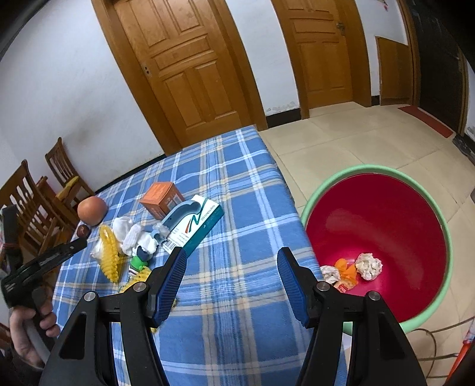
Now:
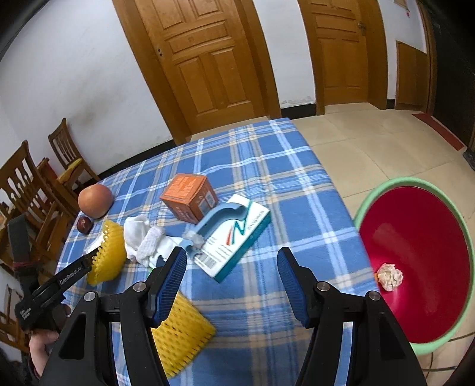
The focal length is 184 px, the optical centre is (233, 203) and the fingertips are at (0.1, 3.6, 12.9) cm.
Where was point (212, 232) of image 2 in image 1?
[176, 224]
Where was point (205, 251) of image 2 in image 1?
[170, 238]
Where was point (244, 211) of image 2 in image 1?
[199, 207]
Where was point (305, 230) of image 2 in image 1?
[250, 219]
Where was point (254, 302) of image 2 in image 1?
[206, 277]
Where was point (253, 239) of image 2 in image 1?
[207, 228]
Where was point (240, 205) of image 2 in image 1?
[194, 202]
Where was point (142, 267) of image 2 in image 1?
[128, 258]
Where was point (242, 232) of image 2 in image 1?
[197, 222]
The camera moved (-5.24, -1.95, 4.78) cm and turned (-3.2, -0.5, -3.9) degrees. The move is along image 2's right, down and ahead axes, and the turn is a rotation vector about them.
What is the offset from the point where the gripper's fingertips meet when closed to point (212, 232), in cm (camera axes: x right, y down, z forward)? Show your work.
Same point in image 1: (176, 224)
Lens distortion: too large to triangulate
Depth by eye ≈ 18.4 cm
Right of the camera = (x − centre x) × depth ÷ focal length = (212 − 233) × 18.4 ÷ 184 = -2.1 cm
Down from the camera = (y − centre y) × depth ÷ focal length = (232 − 203) × 18.4 ÷ 184 = 2.9 cm
Offset = (right, down, depth) − fingertips = (-2.1, 2.9, 18.4) − (0.1, 3.6, 12.9) = (-2.2, -0.7, 5.5) cm
Between the fingers? no
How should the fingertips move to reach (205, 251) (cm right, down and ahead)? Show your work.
Same point in image 1: (170, 238)
Lens distortion: too large to triangulate
Depth by eye ≈ 17.3 cm
Right of the camera ≈ -2.7 cm
Down from the camera ≈ 4.7 cm
Offset = (right, down, depth) − fingertips = (-2.7, 4.7, 17.3) − (0.1, 3.6, 12.9) = (-2.8, 1.1, 4.4) cm
Between the fingers? no
